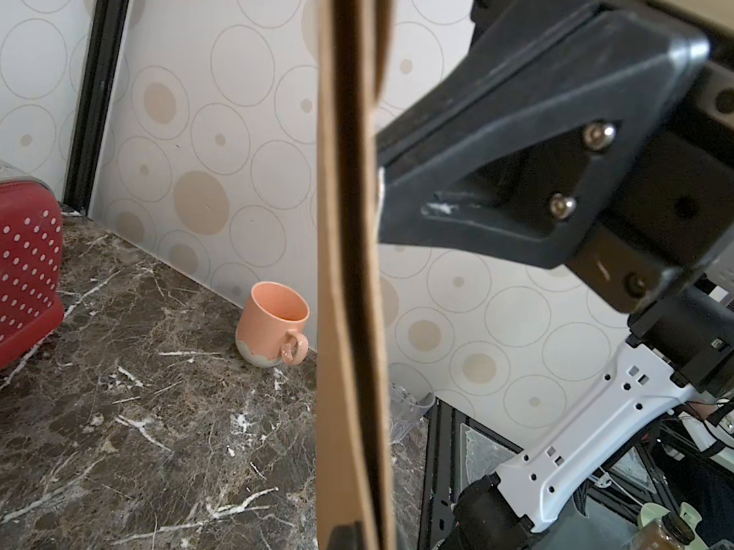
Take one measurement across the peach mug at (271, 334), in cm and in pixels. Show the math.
True size ≈ 11.8 cm
Edges: (271, 367), (273, 282)
Size in pixels = √((273 − 271)² + (367 − 282)²) = 85 px
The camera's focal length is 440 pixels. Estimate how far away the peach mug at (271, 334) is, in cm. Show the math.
Distance from the camera = focal length × true size ÷ size in pixels = 440 × 11.8 ÷ 85 = 61.1 cm
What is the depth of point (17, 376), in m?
0.473
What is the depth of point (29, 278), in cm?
44.8
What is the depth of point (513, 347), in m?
0.752
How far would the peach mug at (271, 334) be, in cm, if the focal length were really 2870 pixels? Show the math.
Distance from the camera = focal length × true size ÷ size in pixels = 2870 × 11.8 ÷ 85 = 398.4 cm
